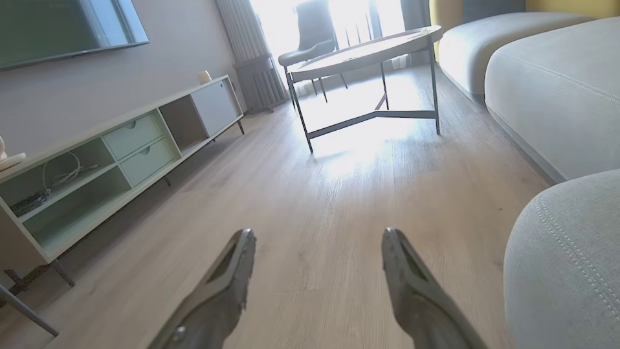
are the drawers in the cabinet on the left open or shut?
the drawers are shut.
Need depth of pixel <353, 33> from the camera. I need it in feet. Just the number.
11.3
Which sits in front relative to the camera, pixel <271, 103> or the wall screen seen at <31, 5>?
wall screen seen at <31, 5>
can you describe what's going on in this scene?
it's a bright living room seen from low down, with a gripper's two fingers pointing out over a wood-look floor. a low cabinet sits under a tv on the left, grey upholstered seating is on the right, and a round-topped table and a chair stand near the window.
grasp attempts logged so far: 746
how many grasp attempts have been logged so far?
746 grasp attempts have been logged so far.
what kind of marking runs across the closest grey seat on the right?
a curved line of stitching
